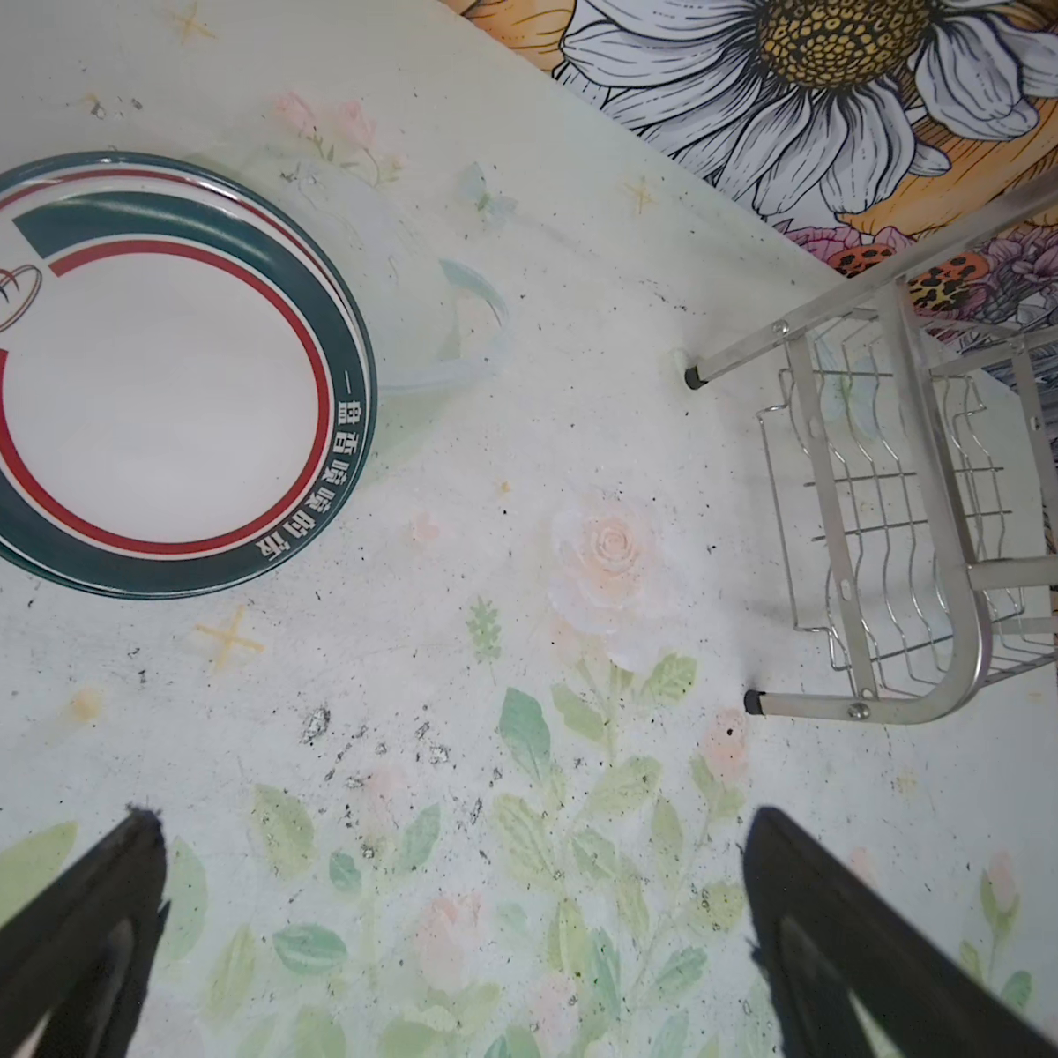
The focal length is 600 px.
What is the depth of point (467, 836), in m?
0.324
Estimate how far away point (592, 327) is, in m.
0.426
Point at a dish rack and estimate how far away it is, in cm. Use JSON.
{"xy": [952, 592], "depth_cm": 30.6}
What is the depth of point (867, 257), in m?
0.574
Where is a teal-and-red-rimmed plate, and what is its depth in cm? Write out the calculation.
Pixel: (130, 361)
Edge pixels: (45, 576), (212, 172)
Size in the image = √((212 − 45)² + (576 − 172)²) = 437 px
True size ≈ 19.8 cm
Depth = focal length × true size ÷ size in the image = 600 × 19.8 ÷ 437 = 27.2 cm
